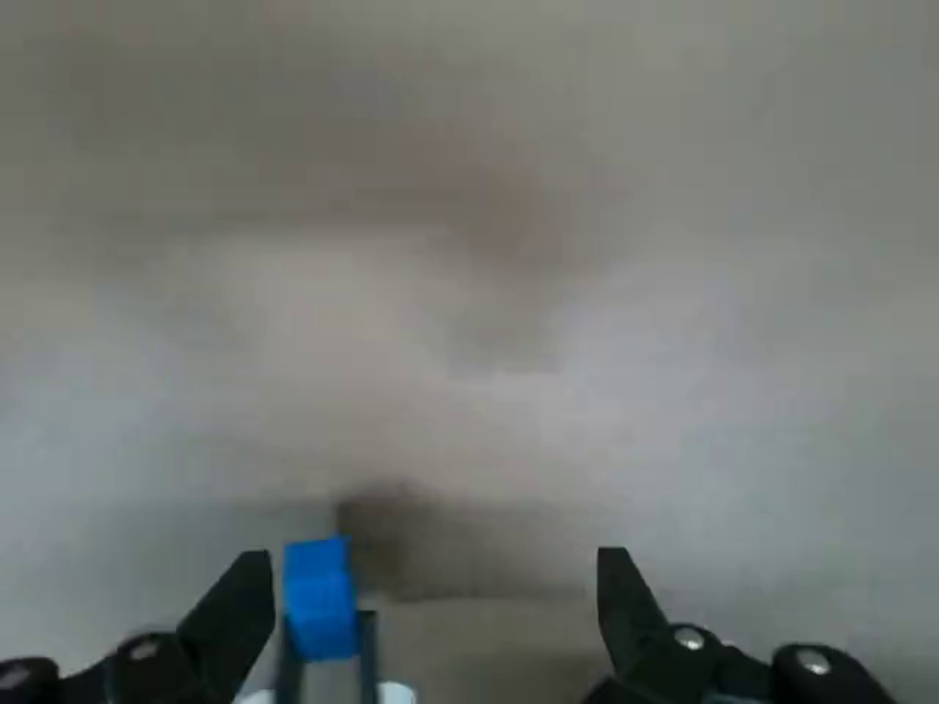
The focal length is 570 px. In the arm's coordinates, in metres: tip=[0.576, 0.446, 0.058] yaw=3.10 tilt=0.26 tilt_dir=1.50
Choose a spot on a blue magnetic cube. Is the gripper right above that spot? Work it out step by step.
Blue magnetic cube: at (317, 580)
Going straight down, the gripper lands at: (448, 454)
Offset right in the image ≈ -0.034 m
Offset up in the image ≈ -0.005 m
Image right, in the arm's axes = (cos(yaw), sin(yaw)) = (cos(3.10), sin(3.10)) = (-0.999, 0.042)
Image up, in the arm's axes = (-sin(yaw), cos(yaw)) = (-0.042, -0.999)
Move = offset right × image right + offset up × image up = -0.034 × (-0.999, 0.042) + (-0.005) × (-0.042, -0.999) = (0.034, 0.004) m
Target = tip + move = (0.576, 0.446) + (0.034, 0.004) = (0.610, 0.450) m
Distance to move = √(0.034² + 0.004²) = 0.034 m
Lined up (within 0.02 m)? 0.034 ≥ 0.02, so no
